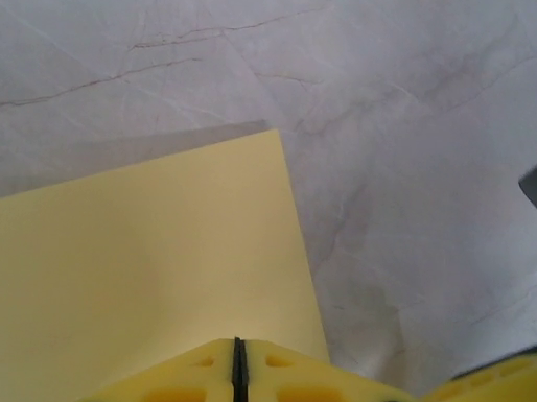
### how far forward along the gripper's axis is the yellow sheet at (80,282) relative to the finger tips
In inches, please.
About 0.8in.

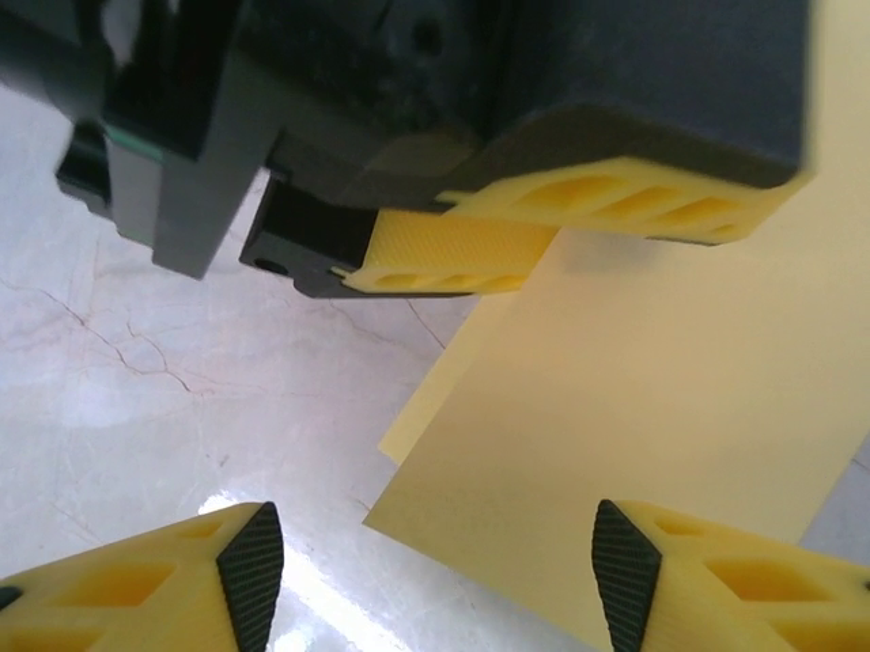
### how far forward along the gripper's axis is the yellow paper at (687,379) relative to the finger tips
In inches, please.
About 2.1in.

